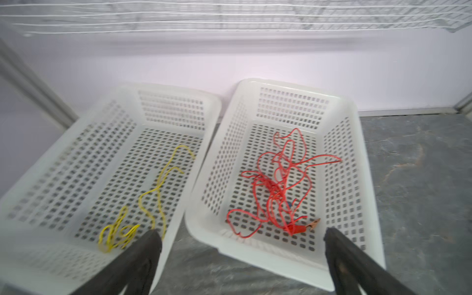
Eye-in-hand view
In a straight line, how far is the white basket seen at 269,107 from the fingertips?
1) 15.0 inches
2) 25.5 inches
Answer:
1
